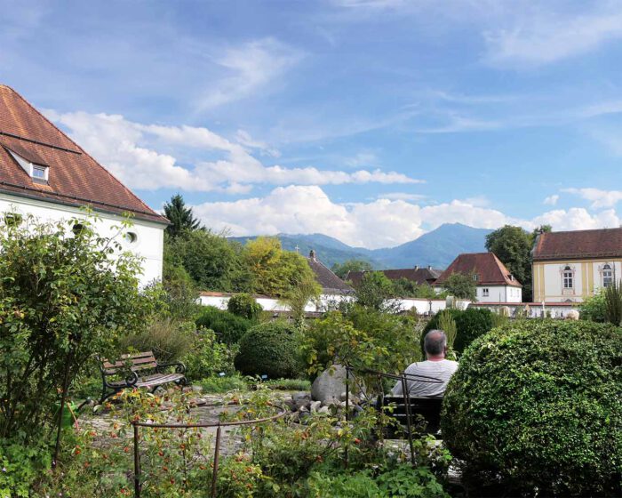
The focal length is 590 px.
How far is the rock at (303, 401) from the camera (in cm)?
987.5
